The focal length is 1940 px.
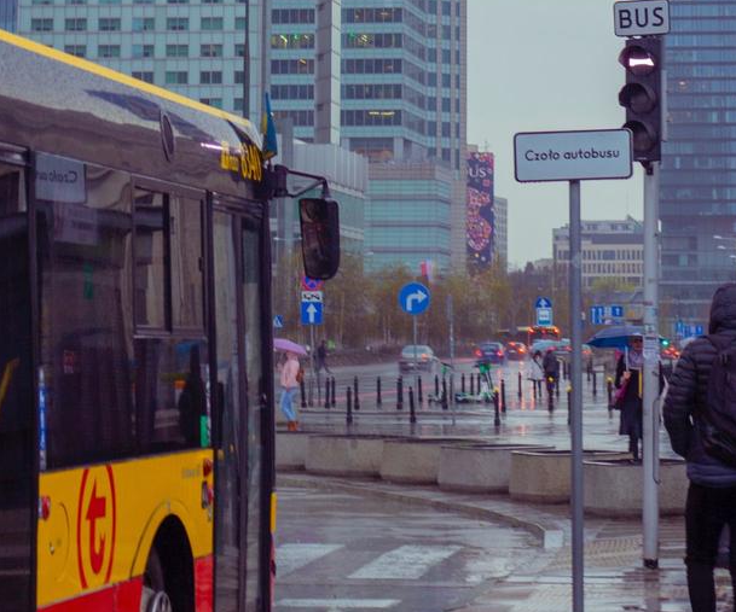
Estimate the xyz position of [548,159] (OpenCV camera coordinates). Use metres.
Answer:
(1.01, -0.82, 10.82)

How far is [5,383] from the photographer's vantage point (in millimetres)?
6845

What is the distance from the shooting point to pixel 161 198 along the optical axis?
8.71 meters

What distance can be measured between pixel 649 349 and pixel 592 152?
4.58 metres

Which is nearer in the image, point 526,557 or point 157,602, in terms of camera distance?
point 157,602

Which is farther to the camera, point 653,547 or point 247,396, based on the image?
point 653,547

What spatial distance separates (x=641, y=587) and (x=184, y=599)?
18.6 feet

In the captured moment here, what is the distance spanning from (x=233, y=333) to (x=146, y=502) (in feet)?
5.13

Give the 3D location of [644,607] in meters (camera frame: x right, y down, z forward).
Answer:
(1.83, 1.99, 12.73)

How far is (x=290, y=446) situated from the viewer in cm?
2930

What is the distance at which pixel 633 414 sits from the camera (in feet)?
93.5

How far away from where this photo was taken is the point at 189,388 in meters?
8.96

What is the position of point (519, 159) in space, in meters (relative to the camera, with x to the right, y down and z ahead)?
(0.84, -0.81, 10.76)

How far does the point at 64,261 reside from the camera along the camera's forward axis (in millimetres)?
7506

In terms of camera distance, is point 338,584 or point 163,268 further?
point 338,584

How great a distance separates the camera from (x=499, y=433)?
1527 inches

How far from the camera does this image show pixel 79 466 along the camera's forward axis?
756cm

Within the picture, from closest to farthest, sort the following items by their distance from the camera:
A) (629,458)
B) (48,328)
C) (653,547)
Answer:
(48,328), (653,547), (629,458)

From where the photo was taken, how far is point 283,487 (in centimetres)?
2608

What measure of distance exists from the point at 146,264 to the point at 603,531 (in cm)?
1115

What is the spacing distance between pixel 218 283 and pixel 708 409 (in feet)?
8.02

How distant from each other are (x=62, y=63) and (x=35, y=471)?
173 centimetres

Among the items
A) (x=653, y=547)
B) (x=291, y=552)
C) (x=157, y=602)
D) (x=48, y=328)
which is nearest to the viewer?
(x=48, y=328)
